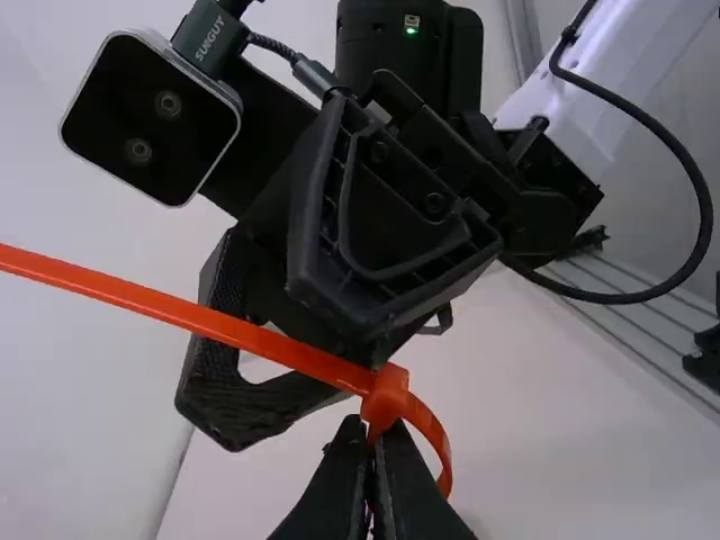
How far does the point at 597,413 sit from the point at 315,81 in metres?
0.513

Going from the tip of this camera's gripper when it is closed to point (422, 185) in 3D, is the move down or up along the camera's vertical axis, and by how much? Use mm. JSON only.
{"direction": "up", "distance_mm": 60}

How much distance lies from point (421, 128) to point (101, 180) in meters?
0.817

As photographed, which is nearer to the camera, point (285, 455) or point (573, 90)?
point (573, 90)

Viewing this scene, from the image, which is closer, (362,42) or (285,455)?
(362,42)

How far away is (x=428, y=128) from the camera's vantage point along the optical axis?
0.481 ft

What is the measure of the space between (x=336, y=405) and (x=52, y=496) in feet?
1.213

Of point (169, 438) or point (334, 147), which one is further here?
point (169, 438)

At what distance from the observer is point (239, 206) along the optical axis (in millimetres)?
172

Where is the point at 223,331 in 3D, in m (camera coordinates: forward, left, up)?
(0.075, 0.025, -0.010)

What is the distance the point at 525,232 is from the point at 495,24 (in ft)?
2.347

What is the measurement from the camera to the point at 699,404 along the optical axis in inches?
18.61

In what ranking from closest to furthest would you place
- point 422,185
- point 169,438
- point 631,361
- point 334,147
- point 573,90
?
point 334,147, point 422,185, point 573,90, point 631,361, point 169,438

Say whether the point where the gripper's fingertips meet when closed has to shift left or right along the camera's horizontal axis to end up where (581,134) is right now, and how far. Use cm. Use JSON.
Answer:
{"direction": "right", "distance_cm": 11.2}

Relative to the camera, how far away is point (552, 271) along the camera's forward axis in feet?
2.575

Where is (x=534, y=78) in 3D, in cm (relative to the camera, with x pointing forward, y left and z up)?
(25.8, -9.8, 11.6)

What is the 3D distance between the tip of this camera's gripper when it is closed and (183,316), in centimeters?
4.7

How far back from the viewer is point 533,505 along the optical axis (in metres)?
0.440

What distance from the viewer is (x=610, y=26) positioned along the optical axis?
231 millimetres

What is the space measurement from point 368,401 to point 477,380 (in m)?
0.592

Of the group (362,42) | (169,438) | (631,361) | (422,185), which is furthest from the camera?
(169,438)

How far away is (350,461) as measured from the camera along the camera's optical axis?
6.9 centimetres

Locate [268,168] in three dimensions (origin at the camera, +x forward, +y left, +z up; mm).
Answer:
(167, 39, 40)

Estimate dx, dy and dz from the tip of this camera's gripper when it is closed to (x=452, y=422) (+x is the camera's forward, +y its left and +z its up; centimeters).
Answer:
(48.7, -11.0, -16.2)

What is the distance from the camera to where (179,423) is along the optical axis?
29.44 inches

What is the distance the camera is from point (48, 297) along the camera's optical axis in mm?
556

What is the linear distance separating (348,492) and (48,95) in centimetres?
88.2
